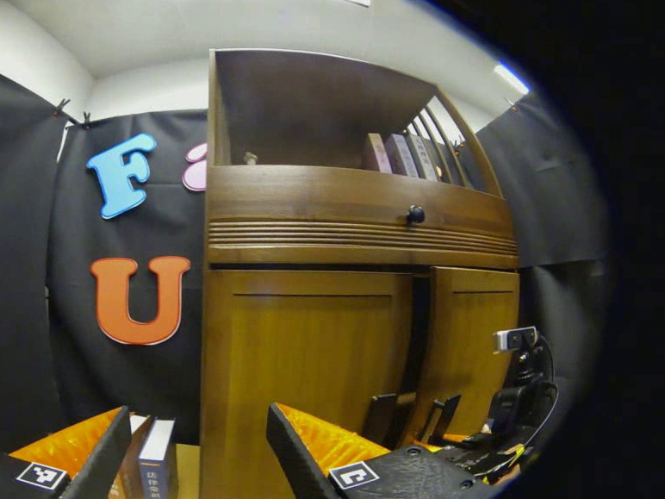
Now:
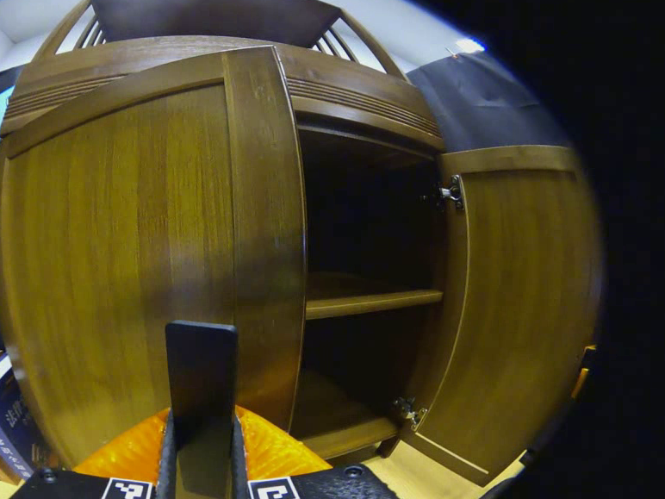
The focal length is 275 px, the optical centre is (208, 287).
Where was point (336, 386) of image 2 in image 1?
hidden
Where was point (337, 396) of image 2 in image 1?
hidden
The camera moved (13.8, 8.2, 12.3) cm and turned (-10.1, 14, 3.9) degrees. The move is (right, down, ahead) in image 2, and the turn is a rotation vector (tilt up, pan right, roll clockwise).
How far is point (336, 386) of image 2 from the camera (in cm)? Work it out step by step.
Same point in image 1: hidden, so can't triangulate
Estimated depth ~ 52.1 cm
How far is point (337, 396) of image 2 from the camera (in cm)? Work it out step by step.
Same point in image 1: hidden, so can't triangulate
Estimated depth ~ 48.3 cm
